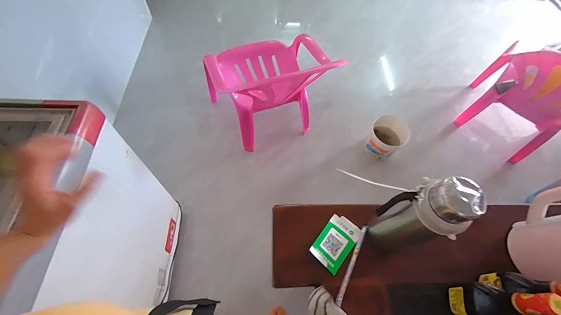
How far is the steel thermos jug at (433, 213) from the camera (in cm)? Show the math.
Edges: (366, 232), (487, 205)
True size ≈ 23.9 cm
Apparent size = √((487 − 366)² + (232 − 205)²) = 124 px
Focal length ≈ 250 px
Depth = focal length × true size ÷ apparent size = 250 × 23.9 ÷ 124 = 48.2 cm
